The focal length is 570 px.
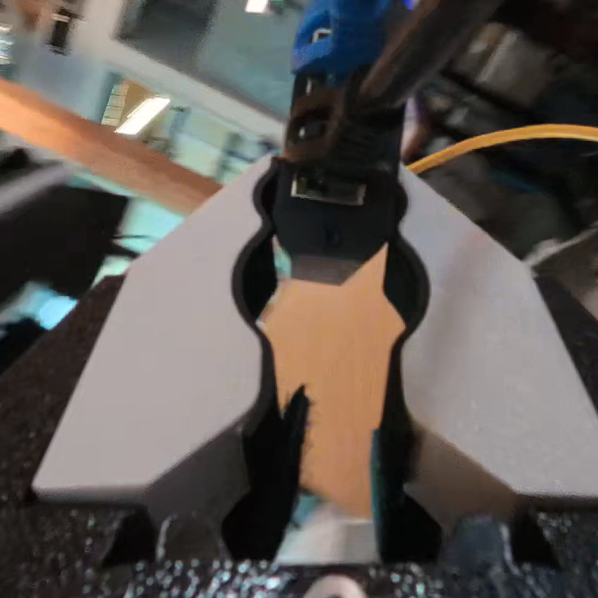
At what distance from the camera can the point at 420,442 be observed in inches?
2.84

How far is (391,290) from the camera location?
11.0 centimetres

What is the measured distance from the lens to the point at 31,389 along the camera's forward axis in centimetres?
7.8

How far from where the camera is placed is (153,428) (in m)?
0.073

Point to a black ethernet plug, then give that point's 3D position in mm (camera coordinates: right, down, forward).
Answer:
[330,232], at (7, -15, 115)

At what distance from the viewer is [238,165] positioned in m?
4.427

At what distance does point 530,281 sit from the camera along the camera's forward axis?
0.091m

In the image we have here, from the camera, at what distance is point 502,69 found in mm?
3105

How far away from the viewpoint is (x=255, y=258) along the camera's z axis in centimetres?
10.0
